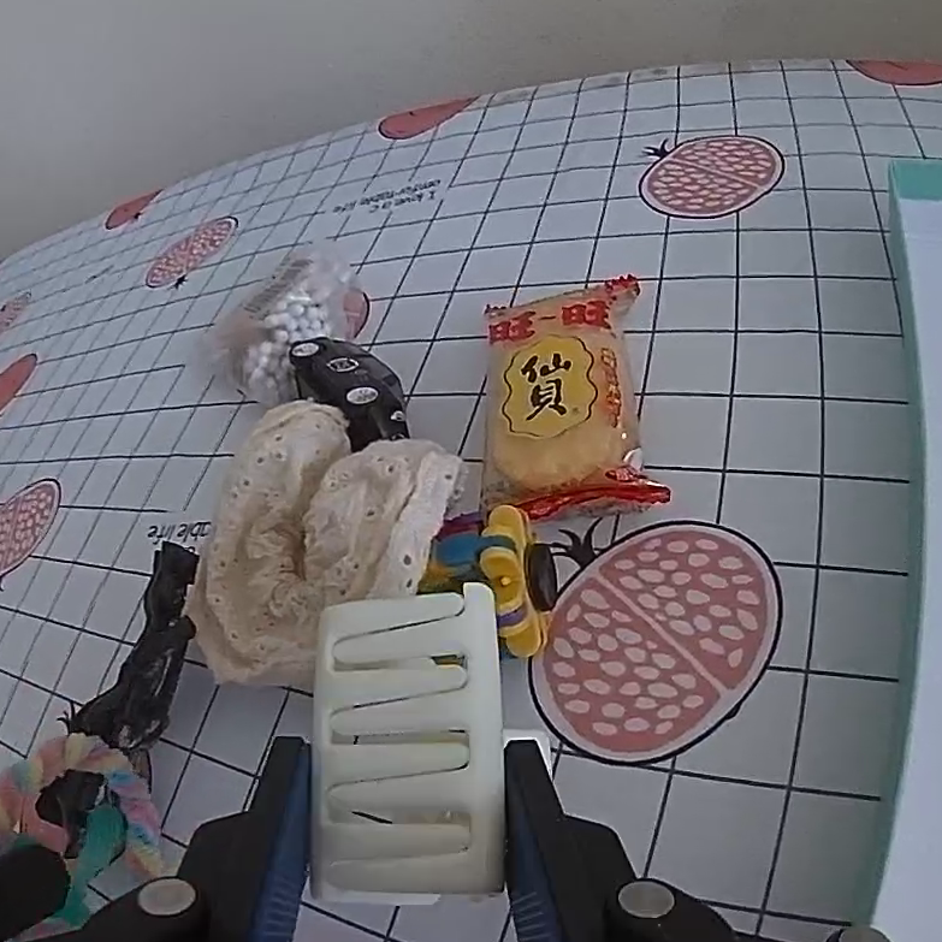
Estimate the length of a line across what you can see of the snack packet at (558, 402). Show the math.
Actual size ≈ 4.4 cm
Edge pixels: (487, 413), (635, 391)
Size in the image = √((635 - 487)² + (413 - 391)²) = 150 px
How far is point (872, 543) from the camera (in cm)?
16.5
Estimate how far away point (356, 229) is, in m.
0.36
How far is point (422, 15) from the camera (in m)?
0.41
